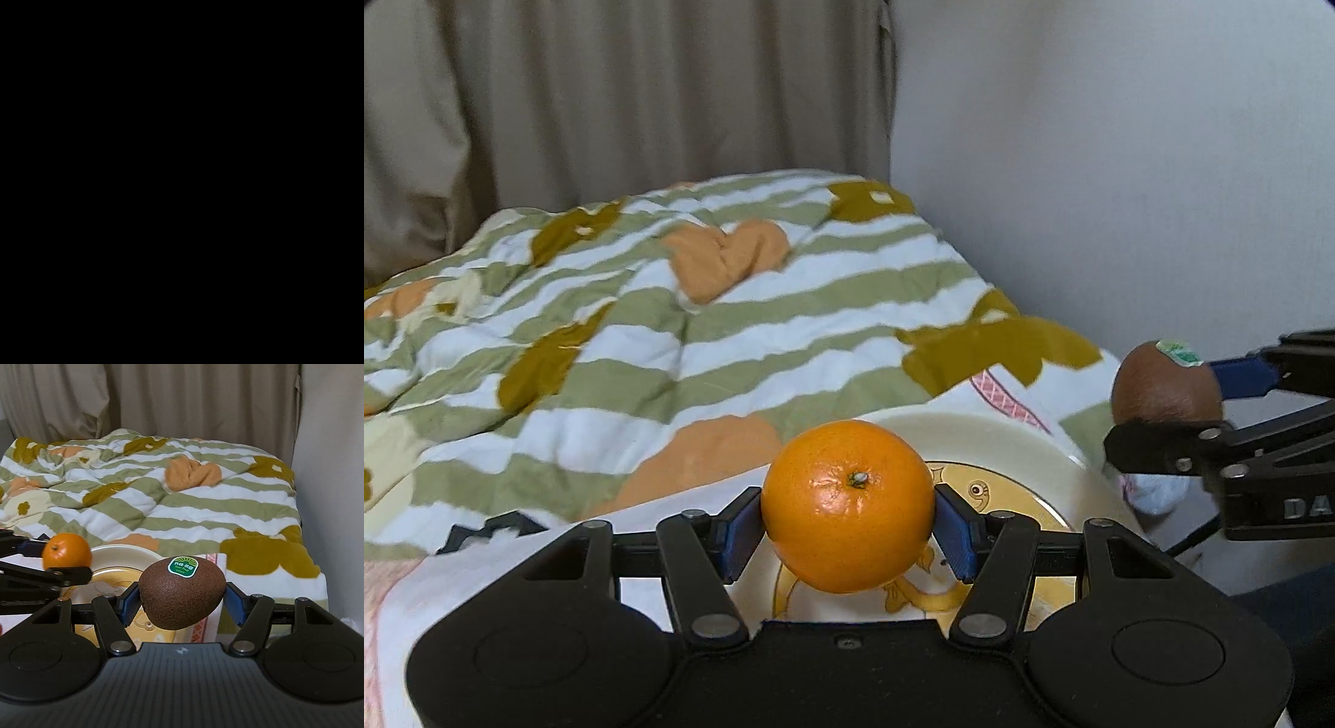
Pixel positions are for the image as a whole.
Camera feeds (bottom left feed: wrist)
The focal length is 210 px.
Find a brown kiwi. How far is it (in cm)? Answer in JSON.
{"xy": [182, 592], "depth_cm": 11.4}
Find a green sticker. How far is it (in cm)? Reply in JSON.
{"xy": [182, 566], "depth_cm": 12.5}
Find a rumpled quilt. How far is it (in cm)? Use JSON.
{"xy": [151, 498], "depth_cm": 68.6}
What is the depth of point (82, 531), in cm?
56.2
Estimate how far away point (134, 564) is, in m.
0.274
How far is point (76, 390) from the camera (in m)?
0.937
